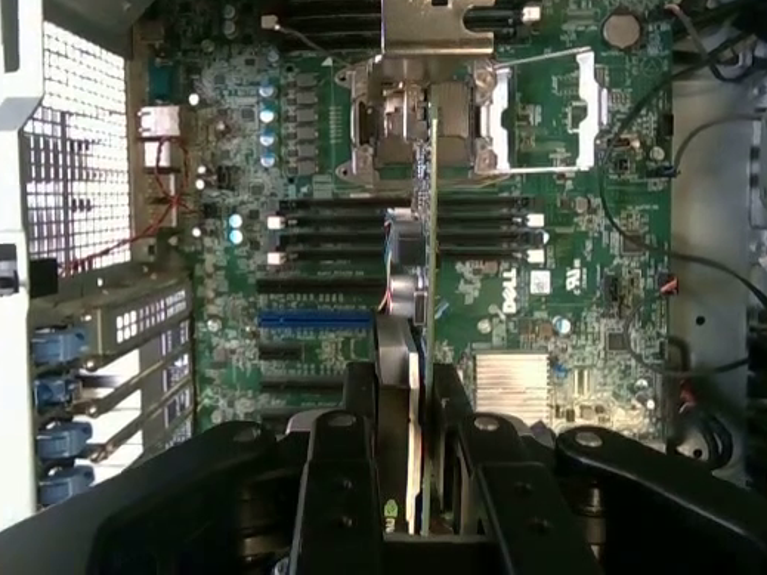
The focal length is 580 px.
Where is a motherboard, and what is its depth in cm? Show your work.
Position in the image: (296, 182)
Edge pixels: (182, 201), (668, 201)
Size in the image = 668 - 182 = 486 px
Physical size ~ 28.6 cm
Distance from the camera = focal length * physical size / size in the image = 580 * 28.6 / 486 = 34.1 cm
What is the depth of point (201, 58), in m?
0.351
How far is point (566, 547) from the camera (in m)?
0.071
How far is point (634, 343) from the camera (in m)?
0.338
